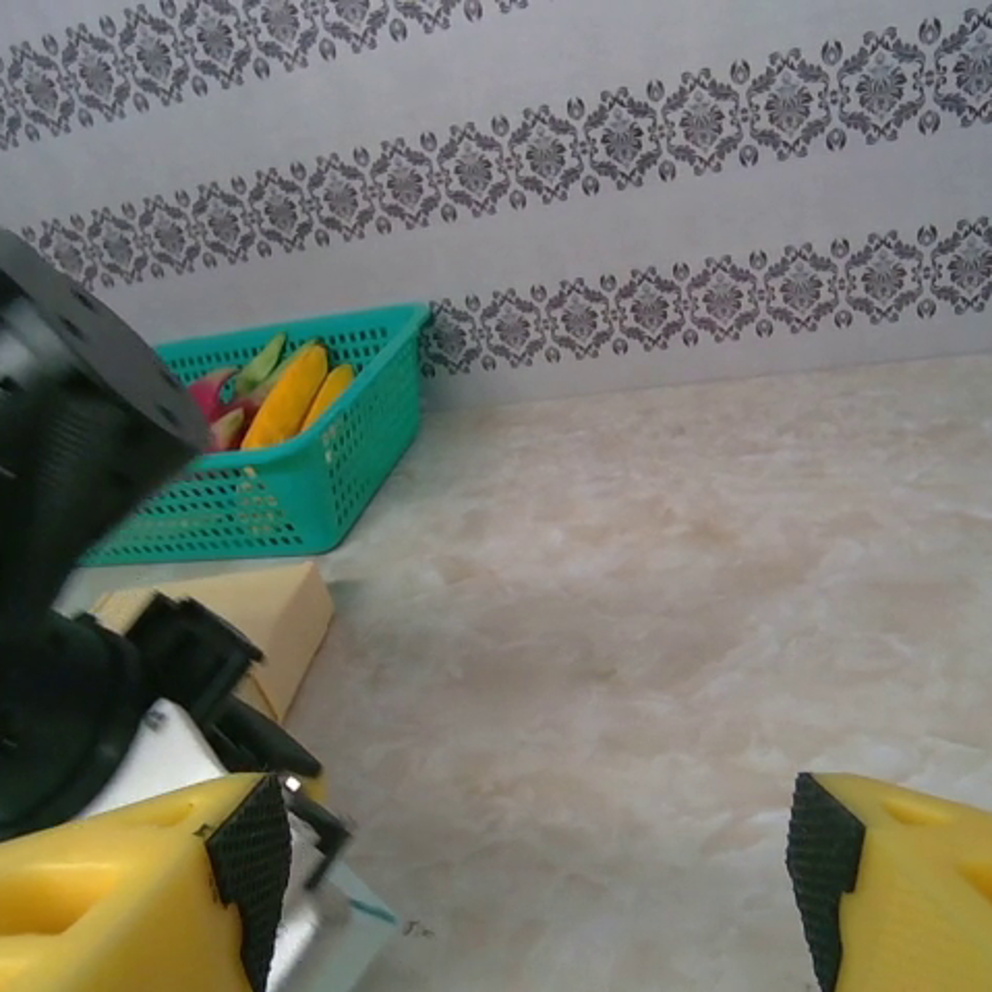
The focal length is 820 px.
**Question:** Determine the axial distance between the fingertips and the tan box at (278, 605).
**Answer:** Around 0.333 meters

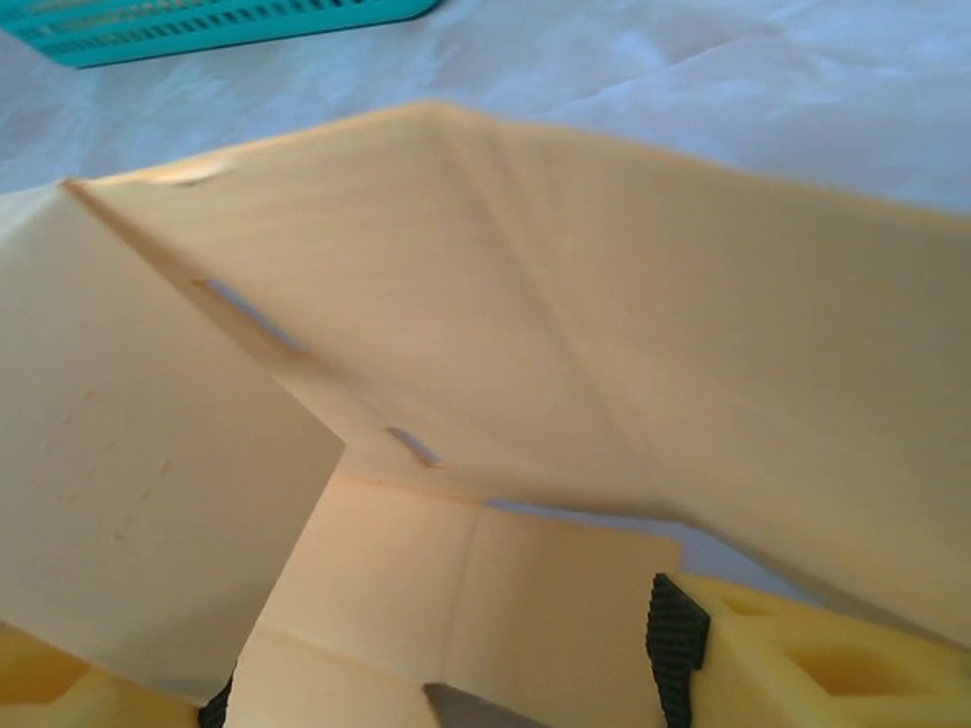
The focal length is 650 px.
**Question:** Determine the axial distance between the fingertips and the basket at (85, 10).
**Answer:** Around 0.308 meters

